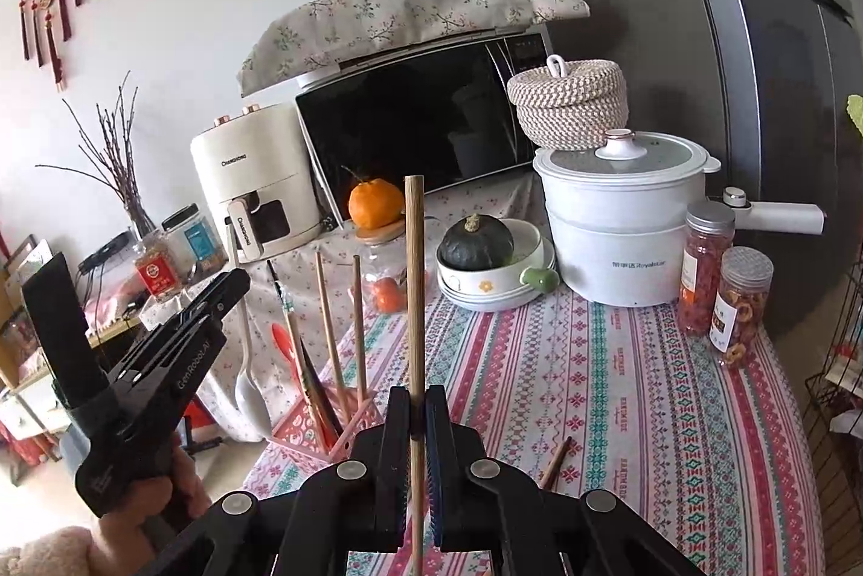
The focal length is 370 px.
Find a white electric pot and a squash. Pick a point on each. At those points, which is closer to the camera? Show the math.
White electric pot: pixel (616, 202), depth ≈ 33.7 cm
Squash: pixel (478, 243), depth ≈ 47.5 cm
Depths: 33.7 < 47.5
Answer: white electric pot
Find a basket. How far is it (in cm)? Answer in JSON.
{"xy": [566, 104], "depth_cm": 37.3}
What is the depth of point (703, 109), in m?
0.410
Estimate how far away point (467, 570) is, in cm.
23.7
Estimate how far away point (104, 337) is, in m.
0.705
